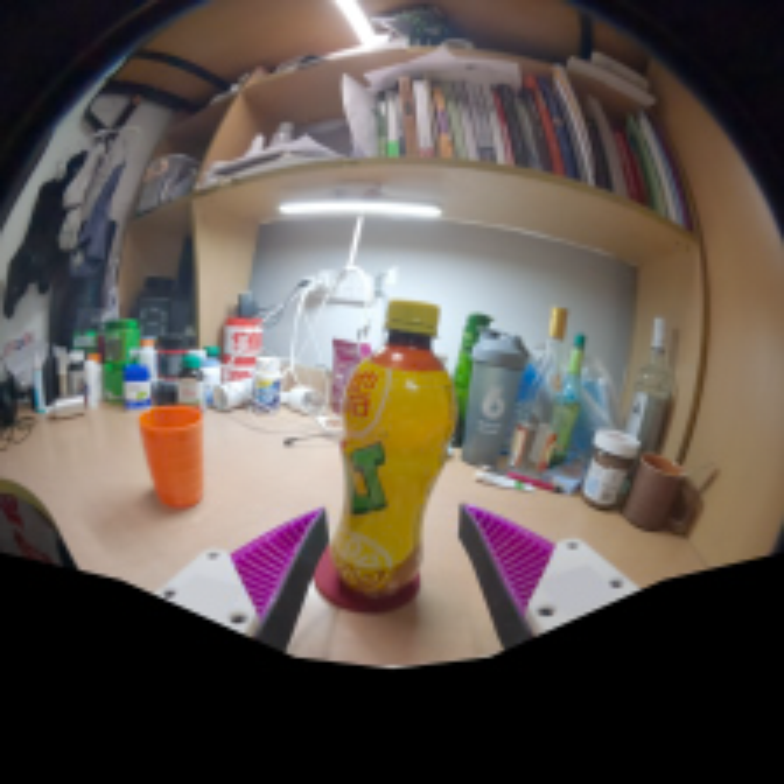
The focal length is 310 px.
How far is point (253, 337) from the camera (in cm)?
67.5
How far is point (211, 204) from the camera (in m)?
0.506
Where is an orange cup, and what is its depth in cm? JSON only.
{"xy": [173, 456], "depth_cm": 22.6}
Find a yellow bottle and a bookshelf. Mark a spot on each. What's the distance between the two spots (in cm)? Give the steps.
Yellow bottle: at (390, 456), depth ≈ 15.1 cm
Bookshelf: at (491, 141), depth ≈ 35.2 cm
Offset across the image ≈ 47.0 cm
Depth offset = 35.2 − 15.1 = 20.1 cm
Total distance = √(offset across the image² + depth offset²) = √(47.0² + 20.1²) = 51.1 cm
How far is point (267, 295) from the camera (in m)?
0.811
